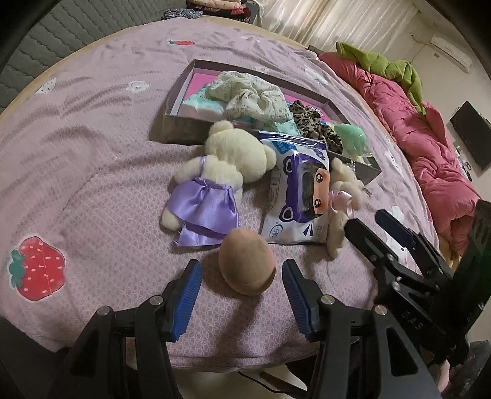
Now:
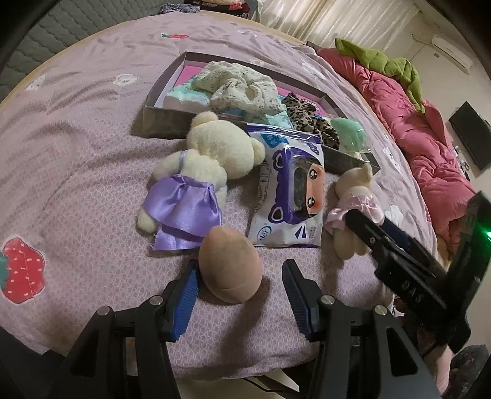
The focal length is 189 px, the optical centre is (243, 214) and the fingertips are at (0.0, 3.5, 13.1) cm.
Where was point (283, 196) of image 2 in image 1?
[292, 197]
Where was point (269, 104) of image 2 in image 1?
[279, 113]
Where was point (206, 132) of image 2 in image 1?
[223, 140]
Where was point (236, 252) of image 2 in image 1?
[253, 251]
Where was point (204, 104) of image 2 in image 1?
[219, 113]
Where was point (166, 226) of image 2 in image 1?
[190, 224]
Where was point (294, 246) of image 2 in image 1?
[302, 243]
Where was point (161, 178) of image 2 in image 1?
[182, 181]
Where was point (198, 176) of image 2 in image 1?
[218, 179]
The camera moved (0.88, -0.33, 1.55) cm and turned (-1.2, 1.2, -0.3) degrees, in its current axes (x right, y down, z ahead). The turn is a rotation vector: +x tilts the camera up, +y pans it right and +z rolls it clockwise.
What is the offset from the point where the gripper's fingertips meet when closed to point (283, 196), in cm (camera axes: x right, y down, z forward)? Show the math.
Match in image 1: (292, 197)
Lens distortion: small
With the camera's turn undone = (292, 197) rotated by (1.2, -1.2, 0.3) degrees = (288, 193)
Shift in x = 288 − 283 = 5 px, too small to triangulate
Estimated depth ≈ 13.9 cm
Right of the camera = (x − centre x) × depth ÷ focal length = (283 − 243) × 13.9 ÷ 189 = 2.9 cm
Down from the camera = (y − centre y) × depth ÷ focal length = (196 − 214) × 13.9 ÷ 189 = -1.3 cm
From the fingertips = (right, down, depth) − fingertips = (2.9, -1.3, 13.9) − (0.0, 3.5, 13.1) = (2.9, -4.8, 0.8) cm
Would the fingertips close on that exact spot? no
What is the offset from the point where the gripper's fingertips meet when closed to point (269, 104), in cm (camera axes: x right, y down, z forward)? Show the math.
Match in image 1: (279, 113)
Lens distortion: too large to triangulate
Estimated depth ≈ 14.3 cm
Right of the camera ≈ 2.3 cm
Down from the camera ≈ -9.6 cm
From the fingertips = (right, down, depth) − fingertips = (2.3, -9.6, 14.3) − (0.0, 3.5, 13.1) = (2.3, -13.1, 1.2) cm
Would the fingertips close on that exact spot? no
